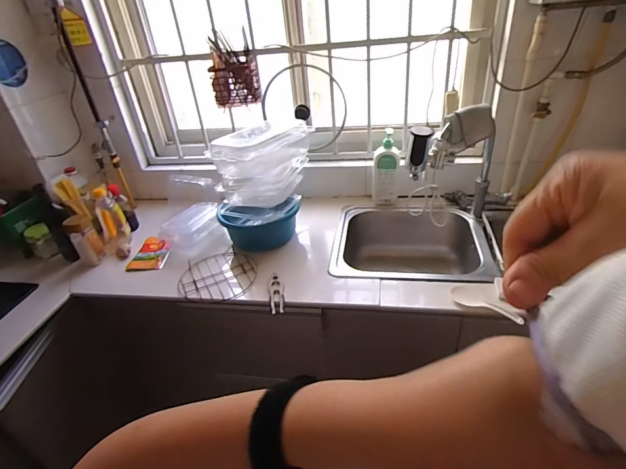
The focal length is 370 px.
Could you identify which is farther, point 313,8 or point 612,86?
point 313,8

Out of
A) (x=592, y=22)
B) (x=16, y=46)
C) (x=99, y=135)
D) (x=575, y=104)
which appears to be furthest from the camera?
(x=99, y=135)

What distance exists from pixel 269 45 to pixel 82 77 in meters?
0.670

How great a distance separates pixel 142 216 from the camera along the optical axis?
59.01 inches

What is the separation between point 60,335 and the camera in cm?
109.3

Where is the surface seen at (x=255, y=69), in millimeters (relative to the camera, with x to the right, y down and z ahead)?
(-203, -580, 1313)

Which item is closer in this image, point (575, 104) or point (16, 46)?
point (575, 104)

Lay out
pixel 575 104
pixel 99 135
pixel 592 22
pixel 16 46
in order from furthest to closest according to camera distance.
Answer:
1. pixel 99 135
2. pixel 16 46
3. pixel 575 104
4. pixel 592 22

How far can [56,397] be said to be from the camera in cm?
106.4

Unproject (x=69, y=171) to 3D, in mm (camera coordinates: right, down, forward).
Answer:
(-965, -248, 1481)

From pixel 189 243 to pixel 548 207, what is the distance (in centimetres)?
118.2

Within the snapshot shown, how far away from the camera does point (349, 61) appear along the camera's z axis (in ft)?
4.219

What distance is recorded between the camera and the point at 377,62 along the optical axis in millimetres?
1230

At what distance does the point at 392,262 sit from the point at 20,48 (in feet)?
4.905

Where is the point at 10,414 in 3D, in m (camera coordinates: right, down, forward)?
(-0.803, 0.478, 0.994)

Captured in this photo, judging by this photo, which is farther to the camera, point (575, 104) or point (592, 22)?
point (575, 104)

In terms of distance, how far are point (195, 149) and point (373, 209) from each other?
807 mm

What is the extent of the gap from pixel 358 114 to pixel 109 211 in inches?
37.37

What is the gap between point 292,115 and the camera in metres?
1.427

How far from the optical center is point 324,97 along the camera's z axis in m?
1.459

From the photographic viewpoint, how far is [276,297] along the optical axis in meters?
1.014

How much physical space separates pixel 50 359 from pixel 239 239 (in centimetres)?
63.5

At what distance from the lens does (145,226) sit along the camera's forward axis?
1467mm
